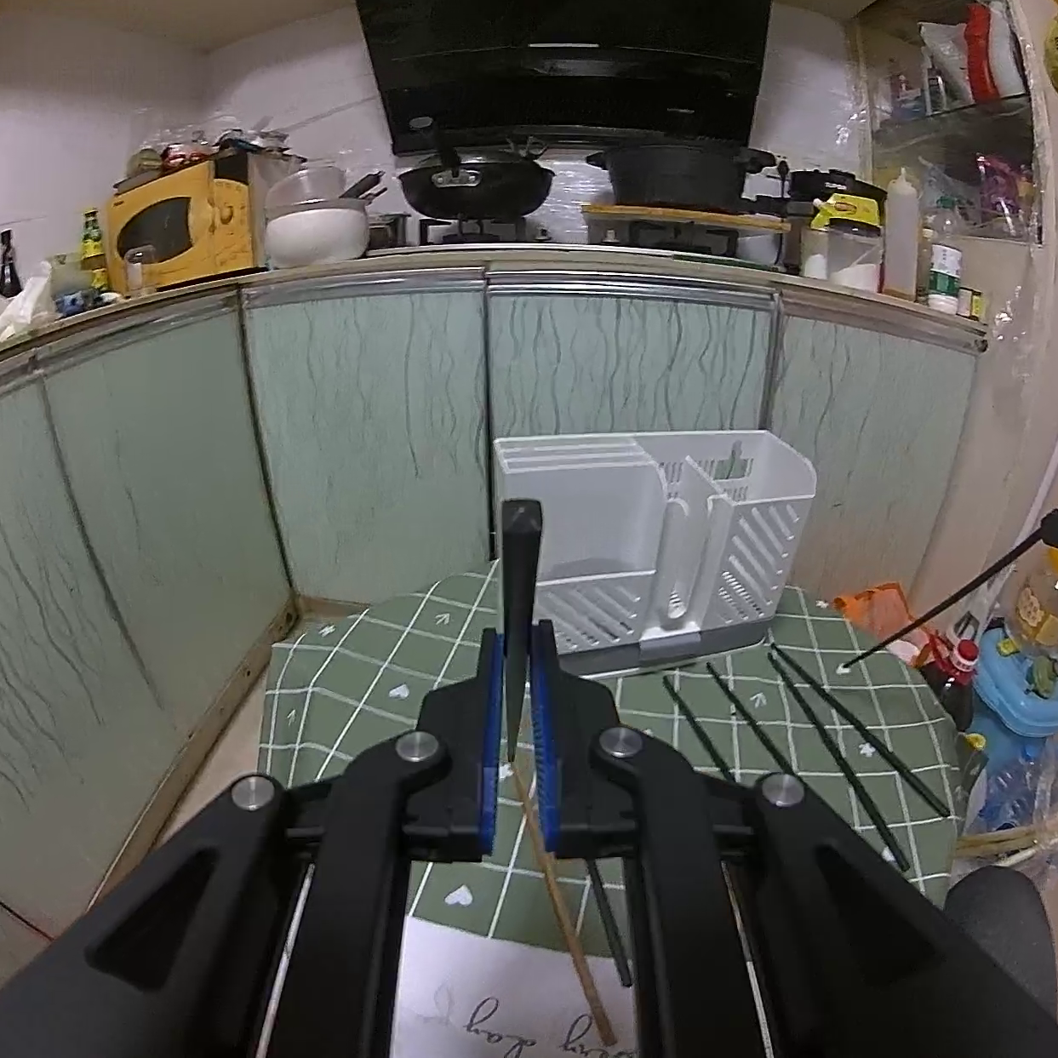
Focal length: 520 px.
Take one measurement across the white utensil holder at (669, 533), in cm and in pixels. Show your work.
Physical size ≈ 18.5 cm
Opposite edges: (654, 433), (664, 660)
Size in the image = √((664 − 654)² + (660 − 433)²) = 227 px
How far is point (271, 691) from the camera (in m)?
0.417
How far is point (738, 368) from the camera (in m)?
0.739
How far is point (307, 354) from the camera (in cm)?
83.2
